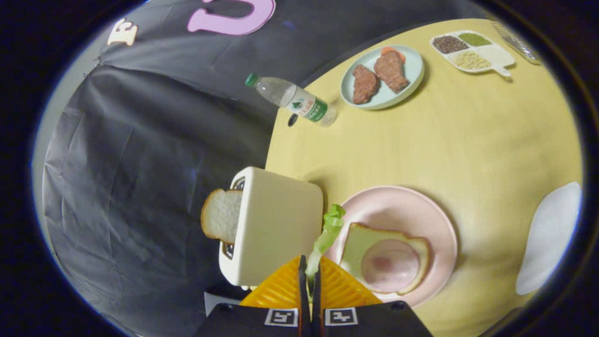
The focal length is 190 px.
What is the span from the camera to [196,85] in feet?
2.352

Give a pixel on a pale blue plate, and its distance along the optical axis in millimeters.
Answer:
(414,78), 270 millimeters

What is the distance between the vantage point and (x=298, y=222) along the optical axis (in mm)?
314

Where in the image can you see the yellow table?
(486, 142)

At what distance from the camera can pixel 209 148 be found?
0.775m

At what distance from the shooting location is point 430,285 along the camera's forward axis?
14.2cm

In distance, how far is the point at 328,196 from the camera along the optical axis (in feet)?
1.238

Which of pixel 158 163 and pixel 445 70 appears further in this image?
pixel 158 163

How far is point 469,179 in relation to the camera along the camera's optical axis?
0.168m

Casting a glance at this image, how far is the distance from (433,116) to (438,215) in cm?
18.2

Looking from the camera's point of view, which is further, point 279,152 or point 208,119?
point 208,119

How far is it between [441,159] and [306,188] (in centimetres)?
23.9

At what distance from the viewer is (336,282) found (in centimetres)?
9.2

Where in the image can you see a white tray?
(549,236)

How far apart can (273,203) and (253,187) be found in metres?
0.044

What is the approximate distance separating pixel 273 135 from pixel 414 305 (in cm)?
74.1

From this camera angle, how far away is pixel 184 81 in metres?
0.677

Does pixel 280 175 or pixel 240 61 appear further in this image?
pixel 240 61

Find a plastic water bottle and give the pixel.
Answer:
(294, 100)

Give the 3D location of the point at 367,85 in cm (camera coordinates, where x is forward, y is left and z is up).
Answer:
(35.8, -14.4, 21.2)

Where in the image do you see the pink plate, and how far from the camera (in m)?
(428,210), 0.191 m

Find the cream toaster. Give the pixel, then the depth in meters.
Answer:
(276, 225), 0.287 meters

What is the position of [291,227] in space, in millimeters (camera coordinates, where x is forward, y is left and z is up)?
(303, 15, -112)
